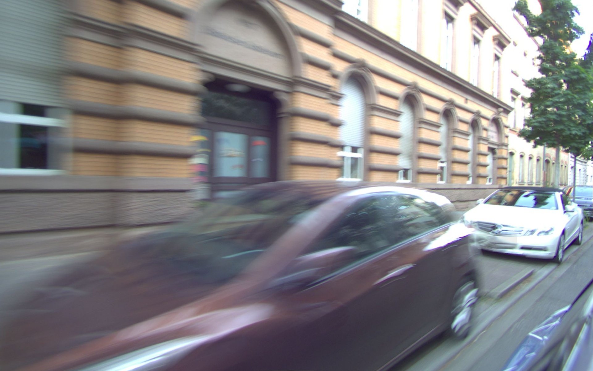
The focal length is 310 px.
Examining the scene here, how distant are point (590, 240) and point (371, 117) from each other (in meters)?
6.65

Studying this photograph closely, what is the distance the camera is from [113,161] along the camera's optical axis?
5224mm

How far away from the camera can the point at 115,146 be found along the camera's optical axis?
5.16 m

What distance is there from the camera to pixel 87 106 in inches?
192

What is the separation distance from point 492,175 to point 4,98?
21593mm

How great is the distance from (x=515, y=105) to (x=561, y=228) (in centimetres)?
1633

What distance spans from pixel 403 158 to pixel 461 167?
464 centimetres

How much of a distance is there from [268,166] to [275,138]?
0.74 metres

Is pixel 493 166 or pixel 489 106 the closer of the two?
pixel 489 106

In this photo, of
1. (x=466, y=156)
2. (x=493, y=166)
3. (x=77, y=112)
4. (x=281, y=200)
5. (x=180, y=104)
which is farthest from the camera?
(x=493, y=166)

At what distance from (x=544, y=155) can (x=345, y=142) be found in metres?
24.5

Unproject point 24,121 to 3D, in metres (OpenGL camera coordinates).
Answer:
(-4.16, 0.91, -4.76)

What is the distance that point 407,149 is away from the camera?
12.0m

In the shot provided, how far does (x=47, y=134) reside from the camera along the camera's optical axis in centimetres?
495

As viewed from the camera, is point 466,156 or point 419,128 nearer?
point 419,128

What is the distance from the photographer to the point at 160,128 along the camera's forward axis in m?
5.45

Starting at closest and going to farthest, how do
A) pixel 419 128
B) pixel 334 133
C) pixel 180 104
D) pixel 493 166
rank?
pixel 180 104, pixel 334 133, pixel 419 128, pixel 493 166

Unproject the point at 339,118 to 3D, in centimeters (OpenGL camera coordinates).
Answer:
(134, 174, -877)

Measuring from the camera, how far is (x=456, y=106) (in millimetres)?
13974

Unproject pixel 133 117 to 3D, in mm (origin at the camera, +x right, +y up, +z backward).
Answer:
(-2672, 1040, -5165)

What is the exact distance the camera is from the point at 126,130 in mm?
5331

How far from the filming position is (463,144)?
14321mm

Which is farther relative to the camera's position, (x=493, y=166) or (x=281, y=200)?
(x=493, y=166)
